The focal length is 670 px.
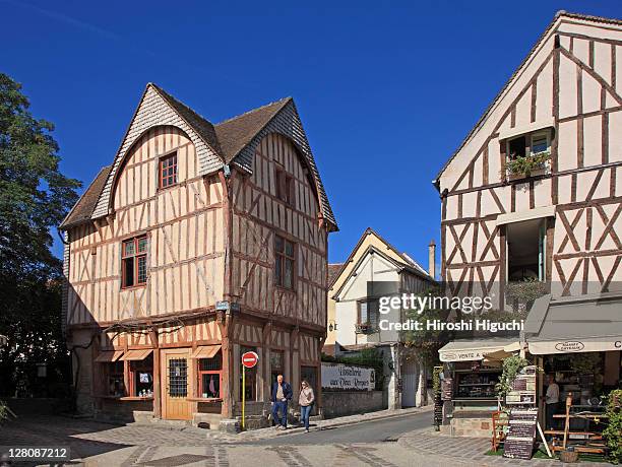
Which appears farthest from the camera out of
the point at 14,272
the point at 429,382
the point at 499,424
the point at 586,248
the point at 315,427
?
the point at 429,382

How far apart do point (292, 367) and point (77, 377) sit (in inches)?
279

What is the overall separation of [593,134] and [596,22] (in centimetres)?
262

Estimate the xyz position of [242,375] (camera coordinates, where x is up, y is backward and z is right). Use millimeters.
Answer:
(-3702, -17375, -1791)

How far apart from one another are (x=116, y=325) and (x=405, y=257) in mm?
16776

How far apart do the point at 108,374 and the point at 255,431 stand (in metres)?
6.48

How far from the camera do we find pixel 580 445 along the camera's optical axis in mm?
11367

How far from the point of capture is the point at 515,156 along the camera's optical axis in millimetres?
16109

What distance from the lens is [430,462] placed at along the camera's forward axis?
10.9 m

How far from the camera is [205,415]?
17.0 m

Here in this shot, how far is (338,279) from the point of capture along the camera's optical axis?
109ft

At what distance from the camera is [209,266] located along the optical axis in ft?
57.4

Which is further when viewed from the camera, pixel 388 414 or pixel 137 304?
pixel 388 414

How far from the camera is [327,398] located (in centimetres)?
2253

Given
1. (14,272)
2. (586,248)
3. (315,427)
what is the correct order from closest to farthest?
(586,248), (315,427), (14,272)

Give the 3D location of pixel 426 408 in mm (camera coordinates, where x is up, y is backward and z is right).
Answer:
(-7390, -28047, 4863)

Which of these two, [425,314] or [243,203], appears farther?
[425,314]

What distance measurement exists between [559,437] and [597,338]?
2350mm

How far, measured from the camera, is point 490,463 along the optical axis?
424 inches

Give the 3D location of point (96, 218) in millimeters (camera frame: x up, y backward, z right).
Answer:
(469, -21156, -6835)

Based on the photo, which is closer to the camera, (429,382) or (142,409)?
(142,409)

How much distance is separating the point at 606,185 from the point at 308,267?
32.1 feet

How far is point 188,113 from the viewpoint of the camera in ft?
65.6
